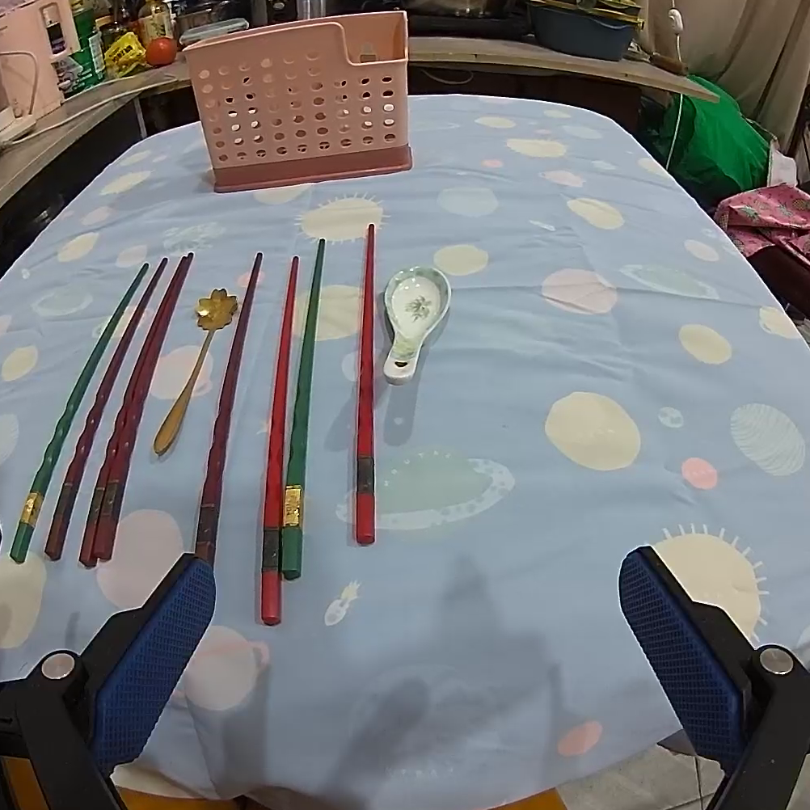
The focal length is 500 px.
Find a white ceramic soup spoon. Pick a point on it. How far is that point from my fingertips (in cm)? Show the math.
Where the fingertips would meet: at (423, 557), depth ~ 12.9 cm
White ceramic soup spoon: at (413, 321), depth ~ 27.5 cm
Ahead = object depth - fingertip depth = 27.5 - 12.9 = 14.6 cm
Right of the fingertips ~ -0.5 cm
Down from the fingertips ~ -9.1 cm
Distance = sqrt(ahead**2 + right**2 + down**2) = sqrt(14.6**2 + (-0.5)**2 + (-9.1)**2) = 17.2 cm
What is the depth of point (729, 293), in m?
0.301
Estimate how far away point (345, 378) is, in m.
0.253
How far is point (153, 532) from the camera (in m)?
0.199
